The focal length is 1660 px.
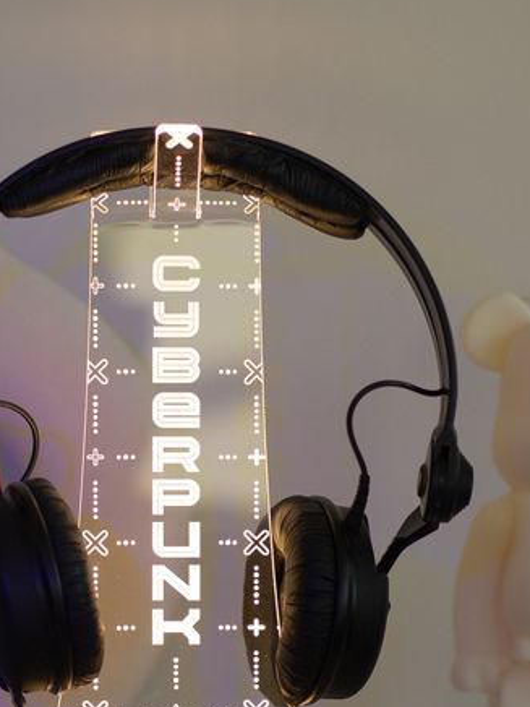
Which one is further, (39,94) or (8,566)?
(39,94)

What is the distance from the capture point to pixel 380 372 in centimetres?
113

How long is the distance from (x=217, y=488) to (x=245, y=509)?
18 mm

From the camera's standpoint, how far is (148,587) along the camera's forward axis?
0.83 metres

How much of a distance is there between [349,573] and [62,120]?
486 millimetres

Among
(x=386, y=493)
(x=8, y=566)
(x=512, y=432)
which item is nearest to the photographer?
(x=8, y=566)

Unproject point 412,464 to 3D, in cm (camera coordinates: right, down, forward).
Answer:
(10, 8, 113)

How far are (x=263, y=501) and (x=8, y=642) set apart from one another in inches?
6.6

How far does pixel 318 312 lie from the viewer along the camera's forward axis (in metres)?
1.13

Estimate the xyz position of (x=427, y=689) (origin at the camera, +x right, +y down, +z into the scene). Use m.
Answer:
(0.11, 0.23, 1.12)

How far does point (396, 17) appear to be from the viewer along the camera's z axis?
46.0 inches

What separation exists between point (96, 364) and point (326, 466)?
29 centimetres

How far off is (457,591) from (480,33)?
42cm

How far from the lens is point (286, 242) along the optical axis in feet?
3.73

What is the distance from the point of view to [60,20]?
1.14 metres

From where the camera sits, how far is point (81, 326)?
1.00 m

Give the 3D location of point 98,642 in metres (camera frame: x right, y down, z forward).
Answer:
(-0.08, 0.13, 0.76)

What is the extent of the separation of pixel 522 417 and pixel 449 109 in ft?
0.99

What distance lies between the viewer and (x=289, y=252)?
114 cm

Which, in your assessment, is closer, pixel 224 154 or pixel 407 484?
pixel 224 154

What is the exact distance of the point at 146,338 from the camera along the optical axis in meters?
0.85

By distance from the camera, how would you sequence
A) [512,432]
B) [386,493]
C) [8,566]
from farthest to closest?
1. [386,493]
2. [512,432]
3. [8,566]

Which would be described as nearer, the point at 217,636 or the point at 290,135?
the point at 217,636
